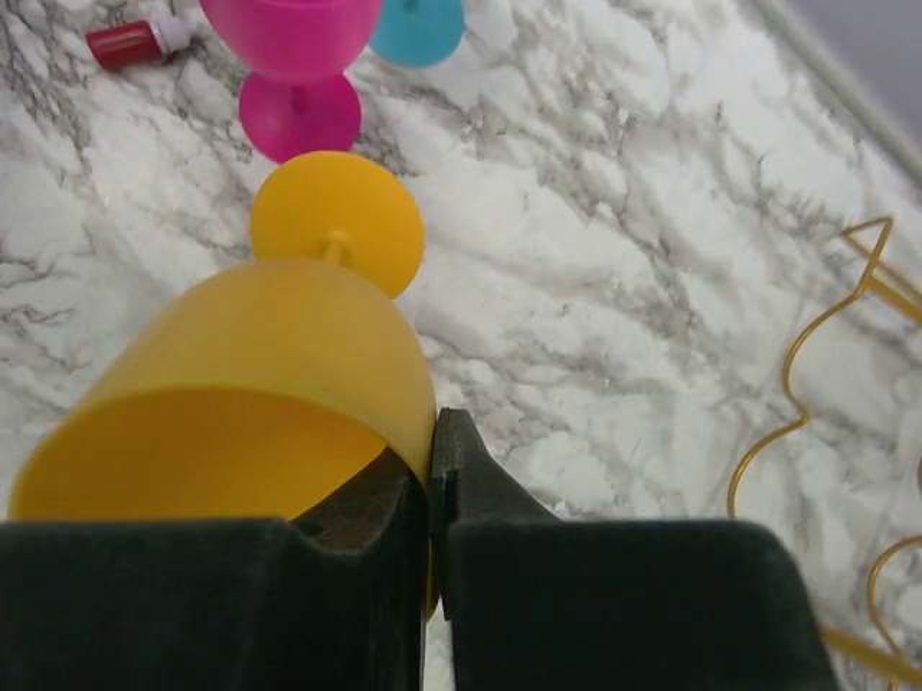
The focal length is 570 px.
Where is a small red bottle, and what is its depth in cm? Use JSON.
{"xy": [139, 42], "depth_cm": 32.0}
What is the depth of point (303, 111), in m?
0.350
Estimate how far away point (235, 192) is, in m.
0.344
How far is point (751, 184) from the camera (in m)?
0.432
